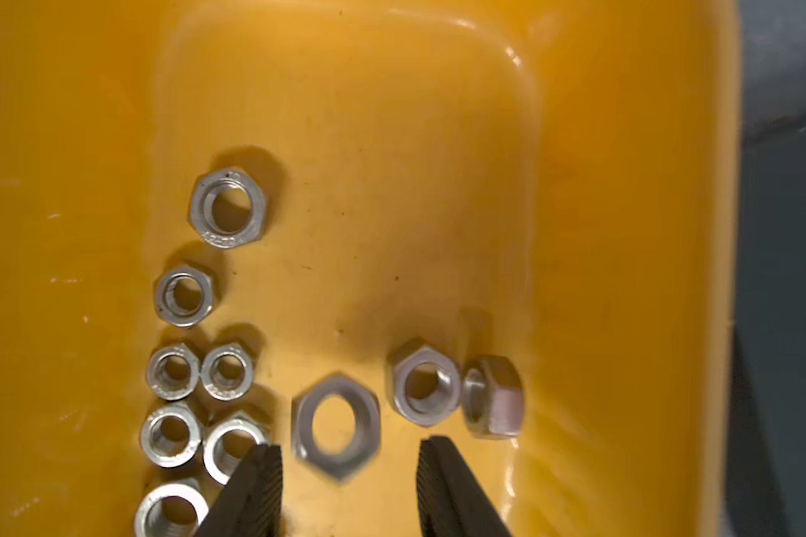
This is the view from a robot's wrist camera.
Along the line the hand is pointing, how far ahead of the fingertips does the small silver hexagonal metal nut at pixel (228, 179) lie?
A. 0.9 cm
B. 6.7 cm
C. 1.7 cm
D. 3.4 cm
B
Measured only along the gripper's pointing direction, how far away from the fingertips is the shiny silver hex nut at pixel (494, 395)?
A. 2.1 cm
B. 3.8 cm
B
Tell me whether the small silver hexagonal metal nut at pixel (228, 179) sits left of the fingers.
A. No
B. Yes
B
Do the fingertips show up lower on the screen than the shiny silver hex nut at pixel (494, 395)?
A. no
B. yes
B
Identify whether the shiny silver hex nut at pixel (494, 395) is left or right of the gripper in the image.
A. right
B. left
A
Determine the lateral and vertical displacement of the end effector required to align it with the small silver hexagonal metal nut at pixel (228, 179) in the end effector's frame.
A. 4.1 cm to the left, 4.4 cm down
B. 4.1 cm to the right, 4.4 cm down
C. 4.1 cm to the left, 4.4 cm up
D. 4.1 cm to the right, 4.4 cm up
C
